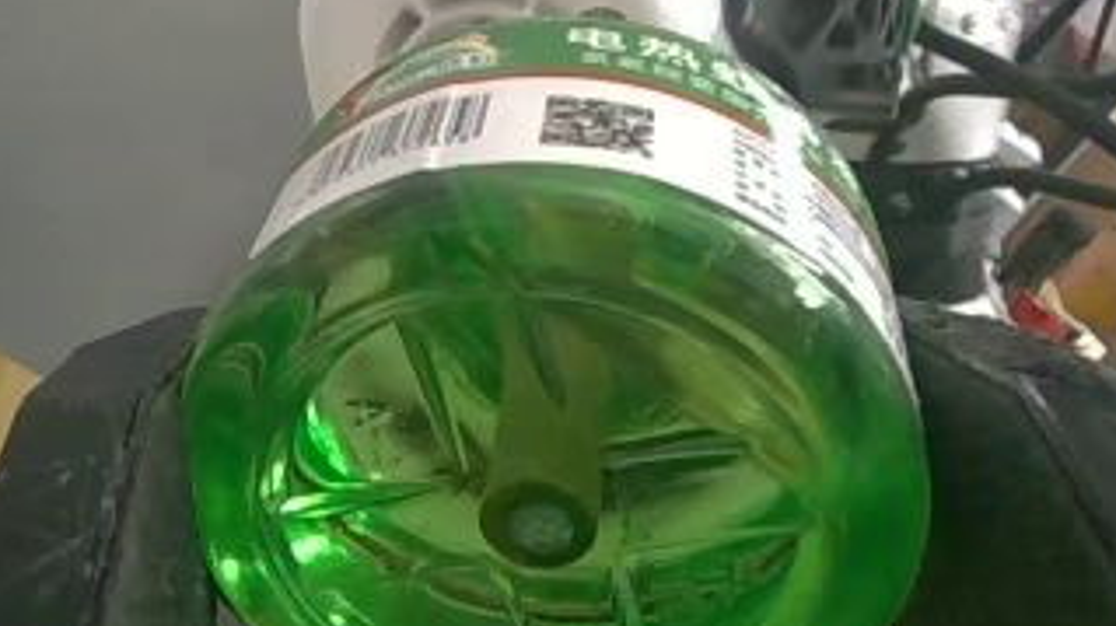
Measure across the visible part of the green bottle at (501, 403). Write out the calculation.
Physical size ≈ 4.4 cm
Opposite edges: (195, 455), (895, 338)
Size in the image = √((895 − 195)² + (455 − 338)²) = 710 px
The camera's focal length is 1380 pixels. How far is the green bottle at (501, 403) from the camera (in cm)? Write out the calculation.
Distance = focal length × physical size ÷ size in the image = 1380 × 4.4 ÷ 710 = 8.6 cm
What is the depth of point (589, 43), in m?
0.098
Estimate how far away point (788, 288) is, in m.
0.078
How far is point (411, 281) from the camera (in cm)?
8.3
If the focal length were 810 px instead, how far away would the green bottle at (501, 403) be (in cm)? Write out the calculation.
Distance = focal length × physical size ÷ size in the image = 810 × 4.4 ÷ 710 = 5.0 cm
